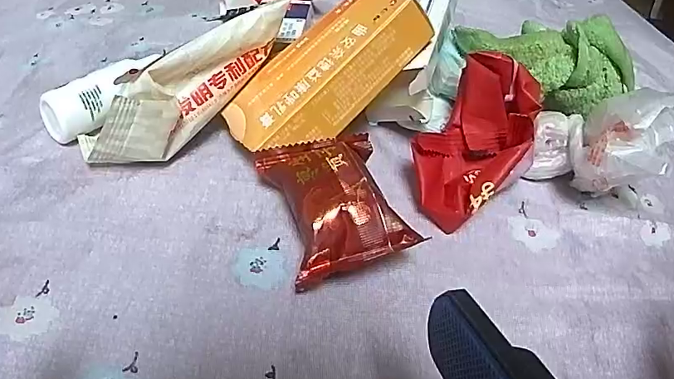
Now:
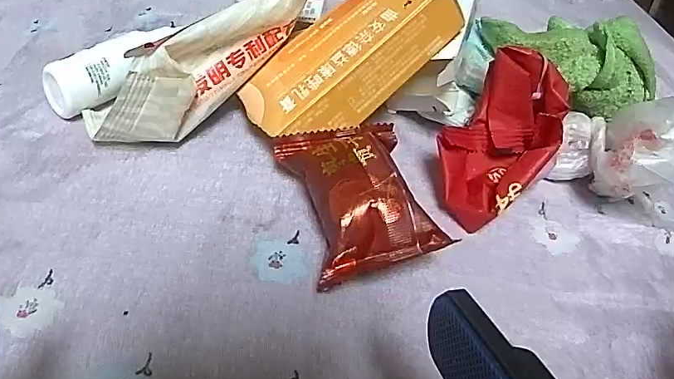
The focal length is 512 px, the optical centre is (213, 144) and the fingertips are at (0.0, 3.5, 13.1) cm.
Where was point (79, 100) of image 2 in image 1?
[74, 126]
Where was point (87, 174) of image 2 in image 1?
[82, 195]
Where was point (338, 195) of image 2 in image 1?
[310, 201]
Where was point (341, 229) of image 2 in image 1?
[314, 233]
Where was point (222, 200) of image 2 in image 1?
[207, 214]
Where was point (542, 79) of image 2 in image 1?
[513, 81]
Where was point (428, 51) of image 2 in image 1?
[399, 62]
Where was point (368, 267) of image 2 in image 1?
[342, 267]
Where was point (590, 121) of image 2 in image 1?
[567, 119]
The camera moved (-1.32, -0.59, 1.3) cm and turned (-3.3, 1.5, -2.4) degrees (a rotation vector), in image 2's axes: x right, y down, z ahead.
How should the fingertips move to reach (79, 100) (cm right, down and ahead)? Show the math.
In image 1: (74, 126)
Lens distortion: small
Without the rotation = (74, 126) rotated by (3.3, -1.5, 2.4) degrees = (60, 90)
Disparity in x = 60 - 79 = -19 px
Pixels from centre = 60 - 213 = -153 px
Depth = (focal length * move right - pixels from centre * move ahead) / disparity = (512 * (-1.32) - (-153) * 1.3) / (-19) = (-675.84 - (-198.9)) / (-19) = -476.94 / (-19) = 25.1 cm
Right of the camera ≈ -6.8 cm
Down from the camera ≈ -2.2 cm
Offset = (right, down, depth) - fingertips = (-6.8, -2.2, 25.1) - (0.0, 3.5, 13.1) = (-6.8, -5.7, 12.0) cm
Between the fingers? no
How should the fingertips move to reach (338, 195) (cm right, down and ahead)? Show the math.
In image 1: (310, 201)
Lens distortion: small
Without the rotation = (310, 201) rotated by (3.3, -1.5, 2.4) degrees = (294, 175)
Disparity in x = 294 - 338 = -44 px
Pixels from centre = 294 - 213 = 81 px
Depth = (focal length * move right - pixels from centre * move ahead) / disparity = (512 * (-1.32) - 81 * 1.3) / (-44) = (-675.84 - 105.3) / (-44) = -781.14 / (-44) = 17.8 cm
Right of the camera = (x - centre x) * depth / focal length = (338 - 213) * 17.8 / 512 = 4.3 cm
Down from the camera = (y - centre y) * depth / focal length = (195 - 144) * 17.8 / 512 = 1.8 cm
Offset = (right, down, depth) - fingertips = (4.3, 1.8, 17.8) - (0.0, 3.5, 13.1) = (4.3, -1.7, 4.7) cm
Between the fingers? no
